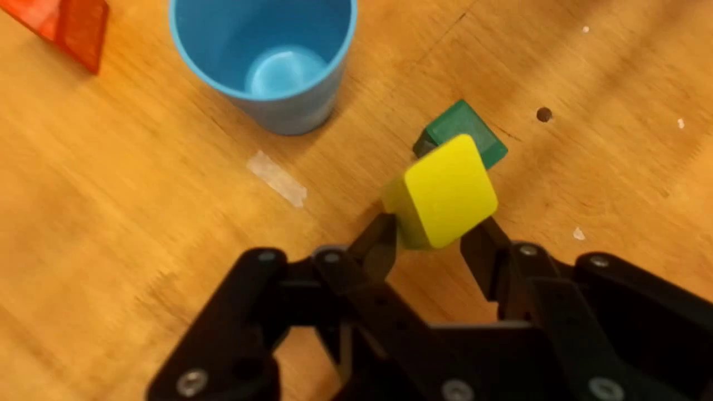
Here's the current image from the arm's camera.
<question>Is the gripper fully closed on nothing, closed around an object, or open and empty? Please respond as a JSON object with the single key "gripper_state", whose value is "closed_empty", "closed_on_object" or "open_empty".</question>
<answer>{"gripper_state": "closed_on_object"}</answer>
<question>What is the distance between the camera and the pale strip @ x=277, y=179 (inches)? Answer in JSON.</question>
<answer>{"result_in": 9.8}</answer>
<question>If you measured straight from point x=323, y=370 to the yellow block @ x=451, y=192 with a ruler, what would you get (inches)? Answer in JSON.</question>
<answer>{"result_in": 5.8}</answer>
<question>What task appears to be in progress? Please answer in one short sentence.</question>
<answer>The robot appears to be moving a yellow block, possibly to stack it on the green block.</answer>
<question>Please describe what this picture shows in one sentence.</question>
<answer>A black robotic gripper holds a yellow block above a wooden surface, with a green block, a blue cup and part of an orange-red object nearby.</answer>
